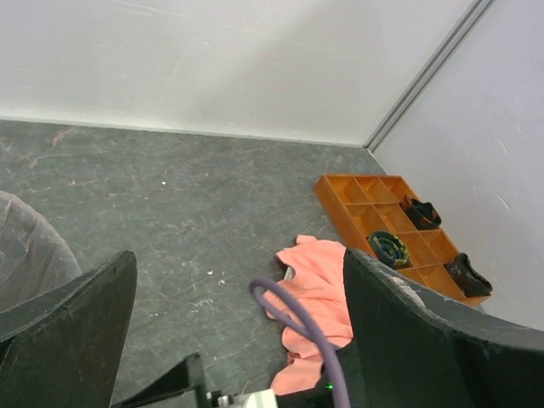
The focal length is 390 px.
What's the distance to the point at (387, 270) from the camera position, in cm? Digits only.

12.0

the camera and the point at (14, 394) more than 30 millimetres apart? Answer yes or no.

yes

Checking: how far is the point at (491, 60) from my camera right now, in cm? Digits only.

90.5

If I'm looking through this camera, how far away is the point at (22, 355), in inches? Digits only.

2.7

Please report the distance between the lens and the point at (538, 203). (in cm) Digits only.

82.8

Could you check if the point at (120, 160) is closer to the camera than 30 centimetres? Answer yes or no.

no

